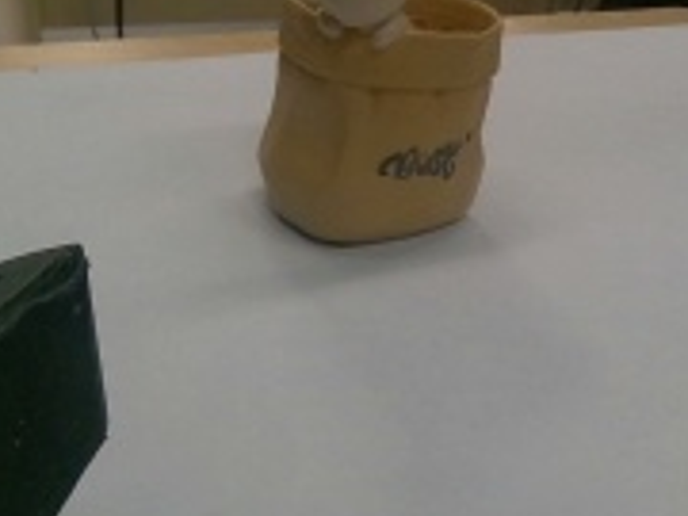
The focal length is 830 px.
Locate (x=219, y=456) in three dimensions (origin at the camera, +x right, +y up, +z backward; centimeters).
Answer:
(-3.0, -4.9, -20.9)

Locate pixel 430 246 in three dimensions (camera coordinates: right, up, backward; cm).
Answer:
(3.2, 0.4, -30.4)

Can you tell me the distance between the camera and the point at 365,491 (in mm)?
201

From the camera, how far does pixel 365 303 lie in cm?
26.9

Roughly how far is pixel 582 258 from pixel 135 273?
0.524 ft

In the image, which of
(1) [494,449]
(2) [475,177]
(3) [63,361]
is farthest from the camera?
(2) [475,177]

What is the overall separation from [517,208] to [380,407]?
5.46 inches

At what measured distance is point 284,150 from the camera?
29.5cm

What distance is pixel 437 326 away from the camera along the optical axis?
0.26 meters

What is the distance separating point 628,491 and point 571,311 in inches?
3.18

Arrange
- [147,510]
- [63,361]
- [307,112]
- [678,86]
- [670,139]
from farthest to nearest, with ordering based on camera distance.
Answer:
[678,86], [670,139], [307,112], [147,510], [63,361]

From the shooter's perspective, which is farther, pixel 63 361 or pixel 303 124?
pixel 303 124

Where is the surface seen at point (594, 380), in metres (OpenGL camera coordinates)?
(0.076, -0.037, -0.244)

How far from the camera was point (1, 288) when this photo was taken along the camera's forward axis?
8.4cm

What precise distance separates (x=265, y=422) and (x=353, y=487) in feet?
0.10

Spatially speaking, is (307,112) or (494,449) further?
(307,112)

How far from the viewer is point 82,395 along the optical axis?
92 millimetres

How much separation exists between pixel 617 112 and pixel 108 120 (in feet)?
0.86

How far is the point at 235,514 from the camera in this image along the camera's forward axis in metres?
0.19

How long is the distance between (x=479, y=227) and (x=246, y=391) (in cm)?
12.9

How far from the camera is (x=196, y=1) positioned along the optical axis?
1649 mm

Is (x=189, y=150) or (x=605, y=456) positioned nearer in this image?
(x=605, y=456)

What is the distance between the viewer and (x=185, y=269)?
279 mm
